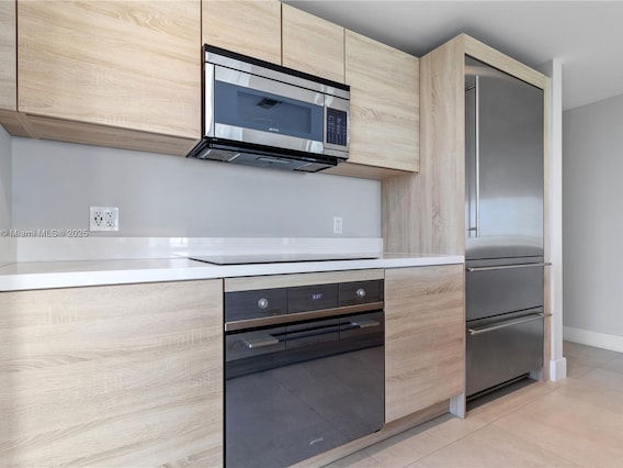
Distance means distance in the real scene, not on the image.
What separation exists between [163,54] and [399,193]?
158cm

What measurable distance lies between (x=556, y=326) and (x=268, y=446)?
224 cm

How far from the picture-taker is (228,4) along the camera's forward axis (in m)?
1.48

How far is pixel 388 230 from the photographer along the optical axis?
2398mm

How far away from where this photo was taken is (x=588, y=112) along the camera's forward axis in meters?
3.34

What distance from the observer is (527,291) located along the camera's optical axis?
7.52 feet

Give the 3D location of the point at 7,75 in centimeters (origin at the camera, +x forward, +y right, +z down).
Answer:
(111, -102, -53)

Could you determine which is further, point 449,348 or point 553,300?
point 553,300

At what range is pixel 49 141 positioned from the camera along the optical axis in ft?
4.76

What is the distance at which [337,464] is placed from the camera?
1.53 meters

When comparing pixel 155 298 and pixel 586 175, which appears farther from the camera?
pixel 586 175

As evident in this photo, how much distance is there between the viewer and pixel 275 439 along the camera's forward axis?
51.0 inches

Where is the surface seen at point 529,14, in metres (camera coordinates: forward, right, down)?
(1.98, 1.21, -1.22)

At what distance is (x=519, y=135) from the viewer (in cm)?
226

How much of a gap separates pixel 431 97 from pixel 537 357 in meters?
1.84

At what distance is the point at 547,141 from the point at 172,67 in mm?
2439

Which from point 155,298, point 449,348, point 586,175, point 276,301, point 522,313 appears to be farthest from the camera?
point 586,175

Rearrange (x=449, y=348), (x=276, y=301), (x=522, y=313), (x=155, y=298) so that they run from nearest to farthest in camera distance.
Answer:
(x=155, y=298) → (x=276, y=301) → (x=449, y=348) → (x=522, y=313)

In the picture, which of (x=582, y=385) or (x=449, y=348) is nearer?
(x=449, y=348)

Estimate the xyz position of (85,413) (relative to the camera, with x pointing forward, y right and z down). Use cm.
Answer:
(96, -65, 51)

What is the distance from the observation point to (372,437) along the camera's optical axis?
65.7 inches

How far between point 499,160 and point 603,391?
1.64 meters

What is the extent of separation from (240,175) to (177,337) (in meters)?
1.04
